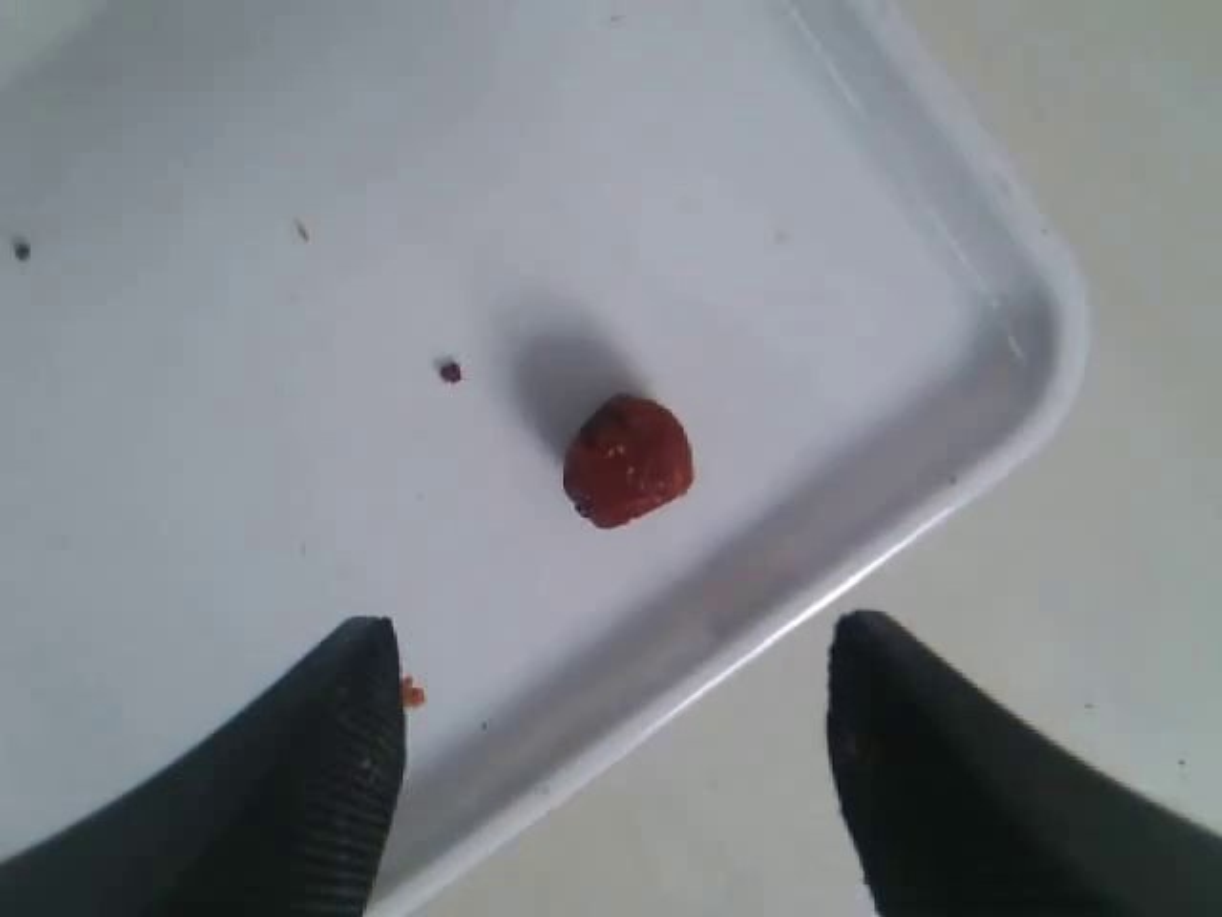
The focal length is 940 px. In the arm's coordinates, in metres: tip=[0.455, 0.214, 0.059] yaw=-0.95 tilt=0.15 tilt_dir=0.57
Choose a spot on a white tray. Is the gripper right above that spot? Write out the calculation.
White tray: at (732, 209)
Going straight down, the gripper lands at: (608, 532)
Error right in the image ≈ 0.023 m
Error up in the image ≈ 0.062 m
Image right, in the arm's axes = (cos(yaw), sin(yaw)) = (cos(-0.95), sin(-0.95)) = (0.582, -0.813)
Image up, in the arm's axes = (-sin(yaw), cos(yaw)) = (0.813, 0.582)
Move = error right × image right + error up × image up = 0.023 × (0.582, -0.813) + 0.062 × (0.813, 0.582) = (0.064, 0.017) m
Target = tip + move = (0.455, 0.214) + (0.064, 0.017) = (0.519, 0.231) m
Distance to move = √(0.064² + 0.017²) = 0.066 m
Lined up (within 0.02 m)? 0.066 ≥ 0.02, so no
